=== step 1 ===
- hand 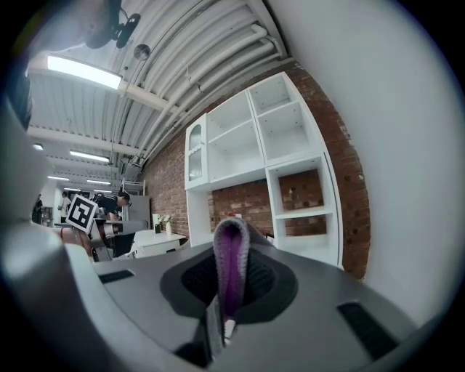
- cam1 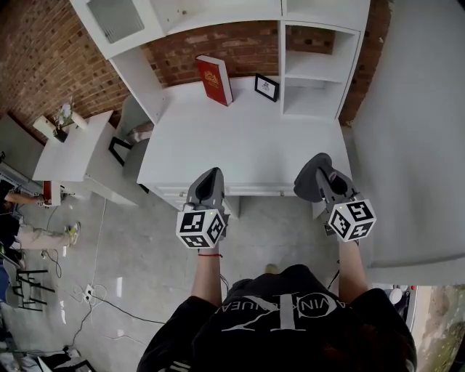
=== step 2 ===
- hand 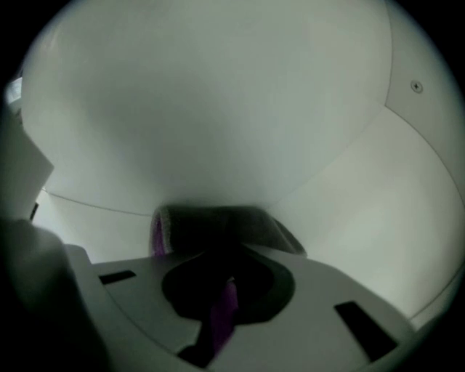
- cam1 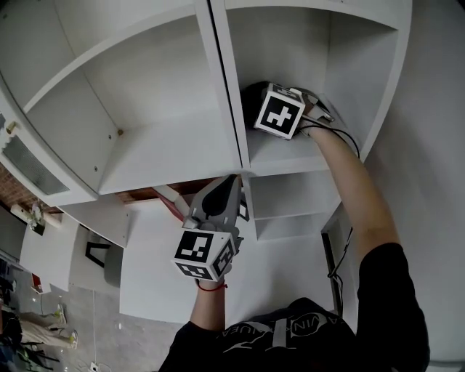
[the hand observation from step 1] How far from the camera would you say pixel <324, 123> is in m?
Roughly 0.6 m from the viewpoint.
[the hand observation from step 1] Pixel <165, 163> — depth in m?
The depth is 2.0 m.
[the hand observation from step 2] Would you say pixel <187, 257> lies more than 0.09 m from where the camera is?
no
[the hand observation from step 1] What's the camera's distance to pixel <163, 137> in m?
I'd estimate 1.9 m.
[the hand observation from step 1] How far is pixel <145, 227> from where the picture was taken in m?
2.0 m from the camera.
